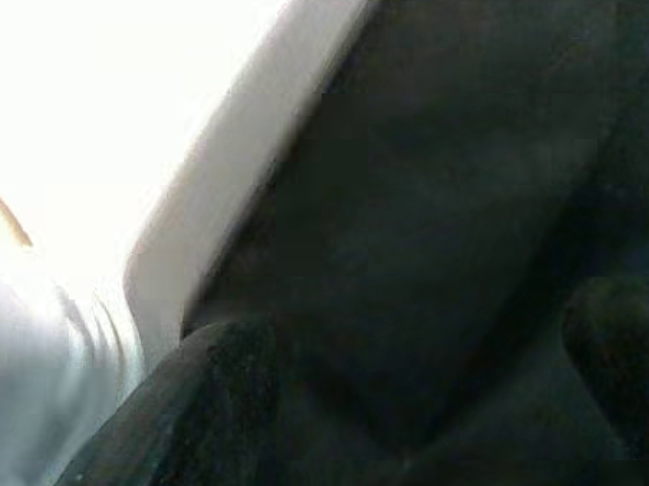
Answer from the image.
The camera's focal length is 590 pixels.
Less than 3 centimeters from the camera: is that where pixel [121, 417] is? no
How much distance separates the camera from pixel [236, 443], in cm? 7.7
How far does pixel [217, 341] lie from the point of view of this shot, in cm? 8.3
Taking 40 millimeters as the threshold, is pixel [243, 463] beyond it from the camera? yes
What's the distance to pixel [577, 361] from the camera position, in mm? 92
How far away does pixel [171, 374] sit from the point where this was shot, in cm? 7.5
